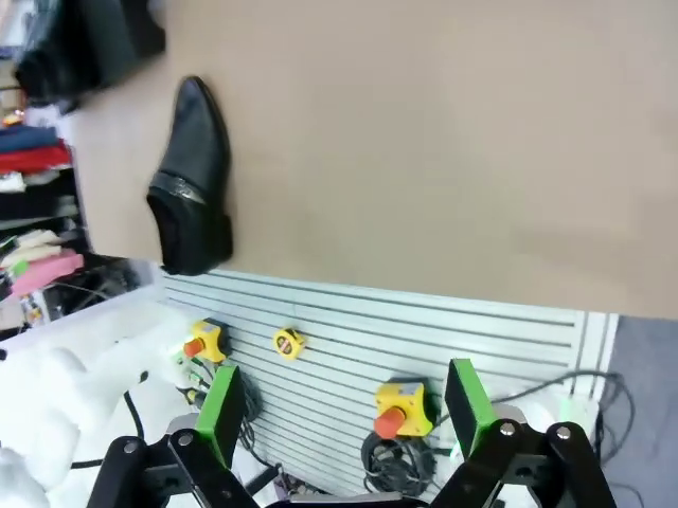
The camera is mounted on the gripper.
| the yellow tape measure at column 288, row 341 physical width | 6.0 cm. |
